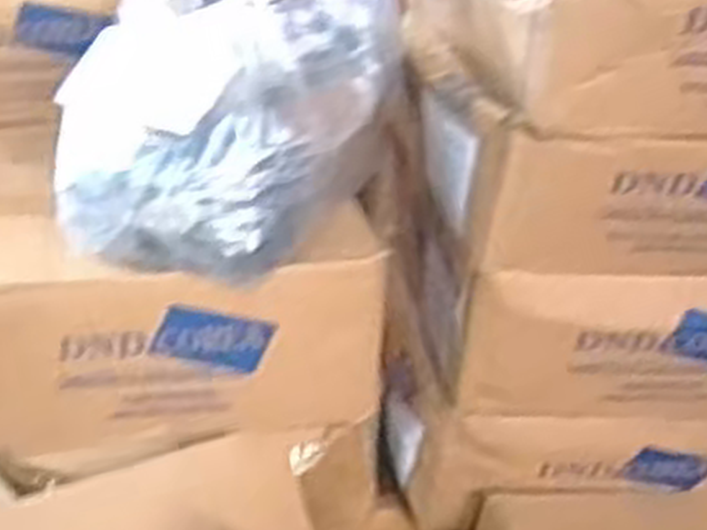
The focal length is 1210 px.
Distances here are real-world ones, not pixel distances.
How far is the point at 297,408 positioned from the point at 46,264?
211 millimetres

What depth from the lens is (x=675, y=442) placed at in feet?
3.309

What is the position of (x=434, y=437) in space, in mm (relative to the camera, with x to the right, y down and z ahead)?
(64, 139, 998)

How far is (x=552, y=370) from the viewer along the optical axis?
0.944m

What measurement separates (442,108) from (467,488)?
0.311 m

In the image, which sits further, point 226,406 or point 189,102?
point 226,406

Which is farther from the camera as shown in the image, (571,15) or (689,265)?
(689,265)

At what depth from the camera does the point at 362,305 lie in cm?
88.4

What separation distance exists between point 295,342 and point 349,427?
100 millimetres

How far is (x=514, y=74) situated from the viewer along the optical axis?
2.742 ft

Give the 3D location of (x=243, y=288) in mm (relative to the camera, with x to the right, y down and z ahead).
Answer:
(-78, 17, 854)

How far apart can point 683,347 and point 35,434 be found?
19.22 inches

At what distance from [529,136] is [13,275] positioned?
36.7 centimetres

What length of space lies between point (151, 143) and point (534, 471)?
0.412 m

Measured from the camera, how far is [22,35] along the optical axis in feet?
3.307

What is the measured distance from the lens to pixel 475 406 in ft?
3.192

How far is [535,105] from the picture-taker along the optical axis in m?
0.821

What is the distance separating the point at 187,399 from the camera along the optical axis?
87.7cm

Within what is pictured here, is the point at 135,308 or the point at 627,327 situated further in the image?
the point at 627,327

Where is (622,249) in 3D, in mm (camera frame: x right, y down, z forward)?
(193, -12, 903)

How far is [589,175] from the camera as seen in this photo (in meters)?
0.853
